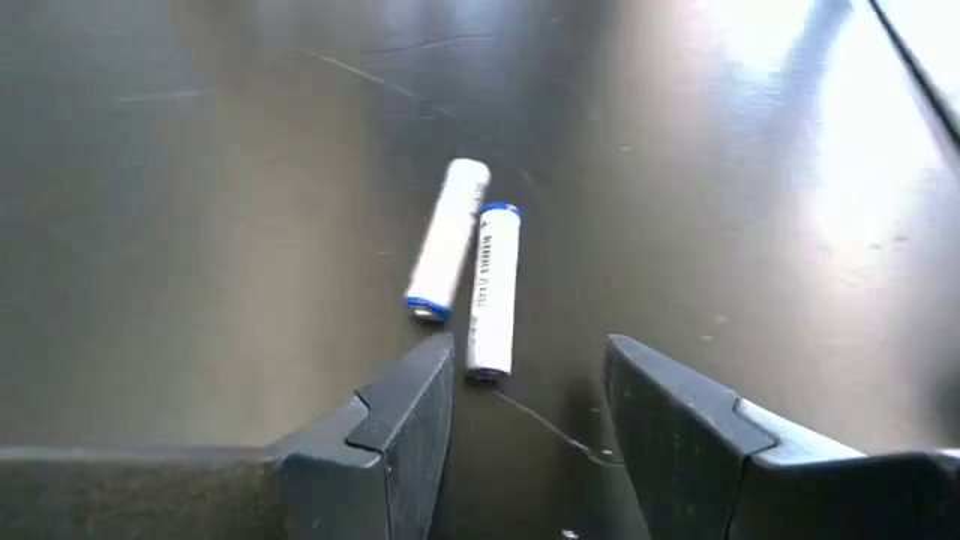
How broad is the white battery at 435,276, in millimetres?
11 millimetres
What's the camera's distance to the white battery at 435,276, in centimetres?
11.2 centimetres
